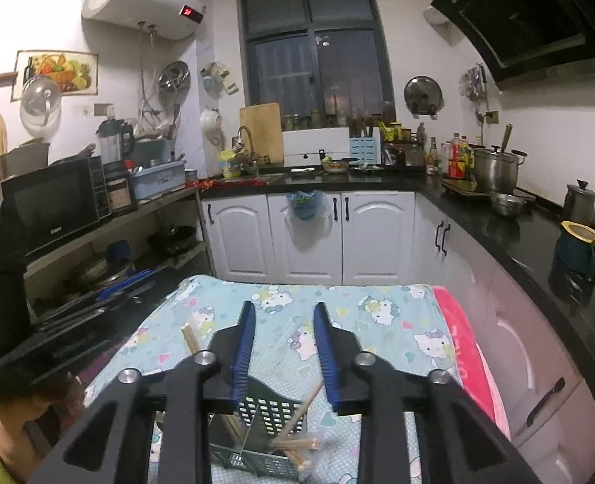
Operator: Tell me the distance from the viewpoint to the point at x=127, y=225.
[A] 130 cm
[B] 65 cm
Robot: A
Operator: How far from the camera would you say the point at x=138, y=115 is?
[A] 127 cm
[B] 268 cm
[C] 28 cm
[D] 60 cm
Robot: A
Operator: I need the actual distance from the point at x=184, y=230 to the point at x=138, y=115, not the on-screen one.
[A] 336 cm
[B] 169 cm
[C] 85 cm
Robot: C
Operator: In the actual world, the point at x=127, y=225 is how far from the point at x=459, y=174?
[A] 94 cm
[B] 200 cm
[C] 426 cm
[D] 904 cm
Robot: B
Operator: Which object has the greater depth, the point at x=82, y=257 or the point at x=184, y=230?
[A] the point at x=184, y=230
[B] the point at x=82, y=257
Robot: A
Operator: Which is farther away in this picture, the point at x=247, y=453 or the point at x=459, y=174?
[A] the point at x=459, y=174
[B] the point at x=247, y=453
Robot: A
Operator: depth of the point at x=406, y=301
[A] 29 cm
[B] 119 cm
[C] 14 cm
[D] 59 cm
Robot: D
